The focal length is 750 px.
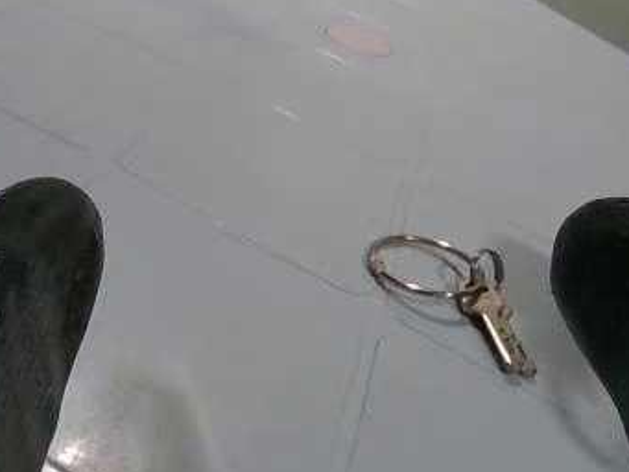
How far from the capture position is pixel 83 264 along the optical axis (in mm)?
95

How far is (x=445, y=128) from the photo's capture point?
0.423 m

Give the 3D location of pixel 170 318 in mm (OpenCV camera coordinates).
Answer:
(-42, 24, 223)

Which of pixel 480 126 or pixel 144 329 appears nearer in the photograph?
pixel 144 329

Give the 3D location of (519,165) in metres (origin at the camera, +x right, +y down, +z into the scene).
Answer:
(0.111, -0.039, 0.410)

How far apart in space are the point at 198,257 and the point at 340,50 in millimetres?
270

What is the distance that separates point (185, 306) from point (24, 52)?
180 millimetres

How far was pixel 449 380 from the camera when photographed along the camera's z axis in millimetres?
242

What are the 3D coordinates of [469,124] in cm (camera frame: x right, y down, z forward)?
(9.1, -6.6, 44.1)

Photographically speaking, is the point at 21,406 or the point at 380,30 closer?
the point at 21,406

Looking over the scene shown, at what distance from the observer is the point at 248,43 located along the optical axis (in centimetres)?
44.1

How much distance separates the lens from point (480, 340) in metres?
0.264

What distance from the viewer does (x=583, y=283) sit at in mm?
99

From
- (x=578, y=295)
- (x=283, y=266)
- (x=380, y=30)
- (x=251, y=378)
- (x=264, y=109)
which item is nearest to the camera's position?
(x=578, y=295)

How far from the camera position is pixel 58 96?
12.35 inches

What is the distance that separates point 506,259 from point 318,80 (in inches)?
6.48

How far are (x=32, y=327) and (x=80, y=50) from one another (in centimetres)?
31.2

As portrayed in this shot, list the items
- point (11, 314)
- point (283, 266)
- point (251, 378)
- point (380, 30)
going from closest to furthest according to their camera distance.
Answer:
point (11, 314) → point (251, 378) → point (283, 266) → point (380, 30)

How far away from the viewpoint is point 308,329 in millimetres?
240

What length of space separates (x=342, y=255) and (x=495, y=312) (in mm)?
57

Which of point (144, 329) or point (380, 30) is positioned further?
point (380, 30)

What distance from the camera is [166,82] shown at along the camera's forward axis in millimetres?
359
